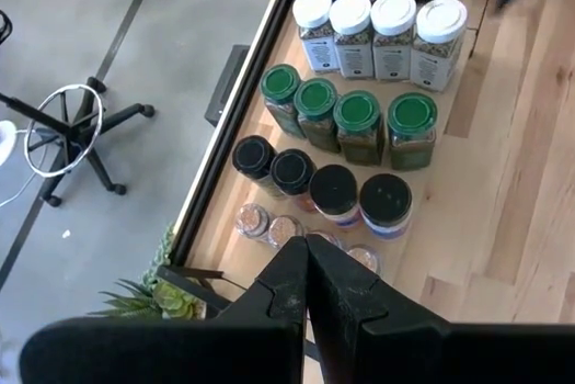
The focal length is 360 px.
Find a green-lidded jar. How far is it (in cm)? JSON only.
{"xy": [412, 119], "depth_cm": 32.5}
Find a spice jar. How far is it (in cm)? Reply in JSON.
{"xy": [358, 114], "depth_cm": 34.3}
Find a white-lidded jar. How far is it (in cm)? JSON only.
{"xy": [392, 14], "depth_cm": 36.4}
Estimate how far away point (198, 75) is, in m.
1.69
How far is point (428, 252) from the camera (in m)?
0.42
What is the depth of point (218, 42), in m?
1.72
